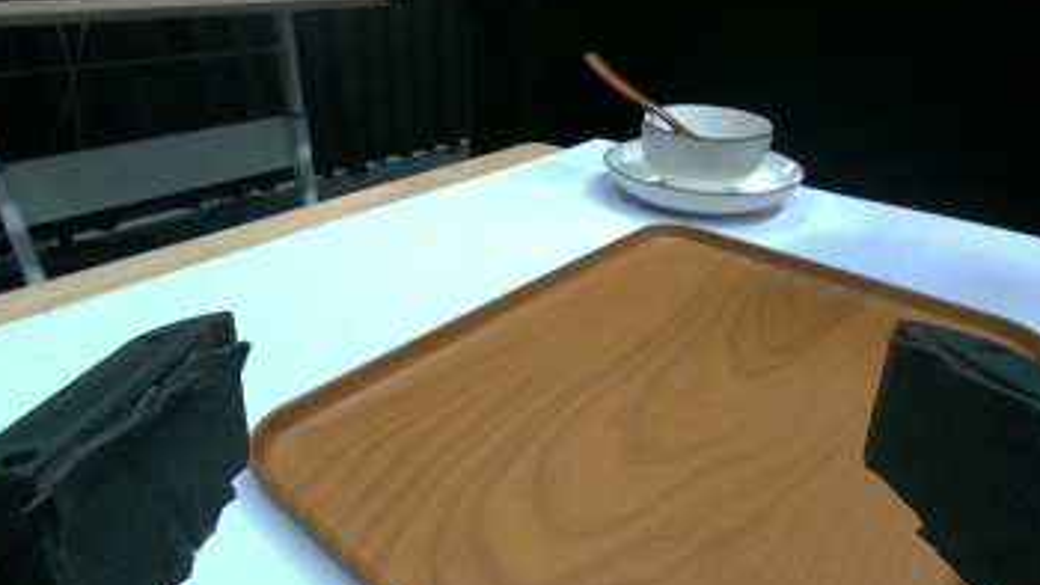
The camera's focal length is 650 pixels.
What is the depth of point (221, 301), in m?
0.424
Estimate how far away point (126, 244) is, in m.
2.022
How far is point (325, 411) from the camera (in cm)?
31.9
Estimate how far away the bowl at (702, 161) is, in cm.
54.6
